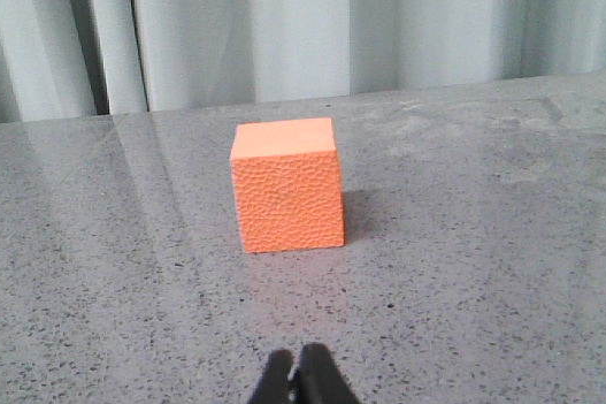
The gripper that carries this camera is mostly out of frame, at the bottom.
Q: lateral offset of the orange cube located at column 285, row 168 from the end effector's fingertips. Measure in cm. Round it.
left 1 cm
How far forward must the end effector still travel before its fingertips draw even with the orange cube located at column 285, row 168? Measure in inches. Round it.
approx. 8 in
